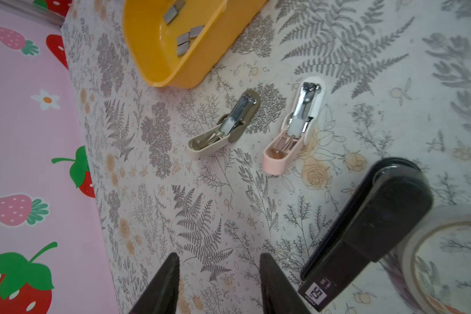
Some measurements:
1. From the camera's view, to which side is the black stapler seen at (370, 225) displaced from the gripper, left or right?
A. left
B. right
B
2. If this photo were flipped upside down, would the beige stapler seen at (227, 127) appear above the staples seen at (183, 39)?
A. yes
B. no
A
3. If the black stapler seen at (370, 225) tows the staples seen at (183, 39) behind it, which way is the pair heading in the image, left or right?
A. left
B. right
B
4. Is it true that the beige stapler seen at (227, 127) is closer to the camera than the tape roll seen at (411, 254)?
A. yes
B. no
B
5. If you tore the picture into two strips with a vertical tear separating the tape roll seen at (411, 254) from the beige stapler seen at (227, 127), which strip would the beige stapler seen at (227, 127) be on, the right or left strip?
A. left
B. right
A
6. In a list sorted by increasing x-coordinate, would an object exactly at the image centre come after or before the tape roll seen at (411, 254)?
A. after
B. before
B
